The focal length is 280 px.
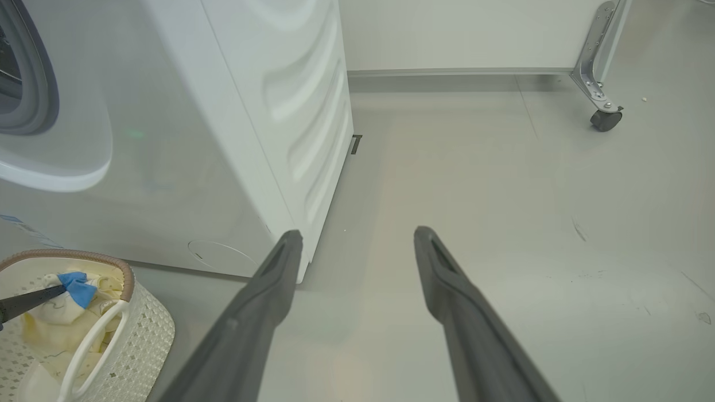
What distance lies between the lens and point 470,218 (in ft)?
1.76

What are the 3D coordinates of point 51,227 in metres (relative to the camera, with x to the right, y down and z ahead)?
(-0.540, 0.047, 0.479)

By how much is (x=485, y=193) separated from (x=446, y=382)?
1.175 feet

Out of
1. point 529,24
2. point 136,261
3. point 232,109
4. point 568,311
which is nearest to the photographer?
point 232,109

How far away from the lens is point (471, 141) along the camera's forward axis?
2.234 ft

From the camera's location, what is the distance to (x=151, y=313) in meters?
0.39

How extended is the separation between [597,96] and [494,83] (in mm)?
267

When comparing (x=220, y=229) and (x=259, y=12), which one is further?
(x=220, y=229)

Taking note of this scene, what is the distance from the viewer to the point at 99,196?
1.165ft

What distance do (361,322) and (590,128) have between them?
2.342 ft

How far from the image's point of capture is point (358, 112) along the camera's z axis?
2.663 feet

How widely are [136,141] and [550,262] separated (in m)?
0.59

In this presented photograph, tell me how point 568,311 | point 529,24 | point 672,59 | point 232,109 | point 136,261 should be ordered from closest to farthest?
point 232,109 → point 568,311 → point 136,261 → point 529,24 → point 672,59

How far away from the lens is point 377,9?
69.2 cm

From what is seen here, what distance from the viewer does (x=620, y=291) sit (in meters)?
0.42

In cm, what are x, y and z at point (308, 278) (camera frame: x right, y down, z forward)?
(-8.3, 13.4, 48.9)

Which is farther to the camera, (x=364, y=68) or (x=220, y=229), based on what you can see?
(x=364, y=68)

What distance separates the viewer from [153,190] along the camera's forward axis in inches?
12.60

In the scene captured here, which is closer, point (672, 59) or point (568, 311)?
point (568, 311)

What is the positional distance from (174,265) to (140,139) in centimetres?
32.1

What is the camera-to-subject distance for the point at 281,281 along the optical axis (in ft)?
0.27

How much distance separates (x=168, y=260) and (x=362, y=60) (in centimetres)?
67.6

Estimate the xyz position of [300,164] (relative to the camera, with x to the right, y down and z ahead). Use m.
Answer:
(-0.081, -0.053, 0.416)
